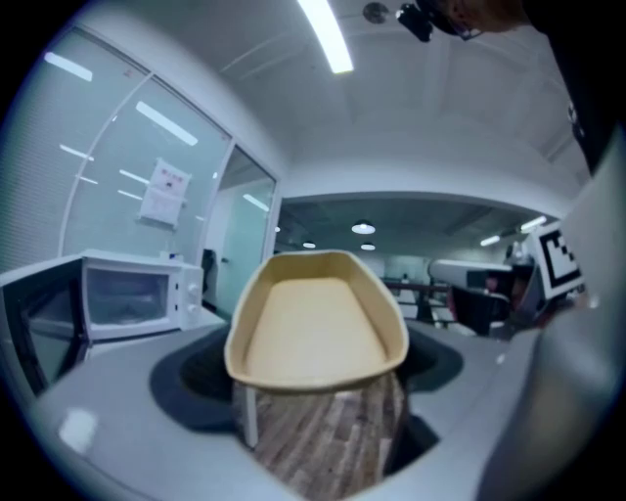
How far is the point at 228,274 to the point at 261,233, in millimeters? 872 mm
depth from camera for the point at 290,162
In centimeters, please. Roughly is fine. 232 cm
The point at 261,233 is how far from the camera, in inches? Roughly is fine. 79 in
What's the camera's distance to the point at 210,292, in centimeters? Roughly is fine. 223 cm
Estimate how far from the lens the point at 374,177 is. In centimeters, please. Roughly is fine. 173 cm
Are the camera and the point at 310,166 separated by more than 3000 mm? no
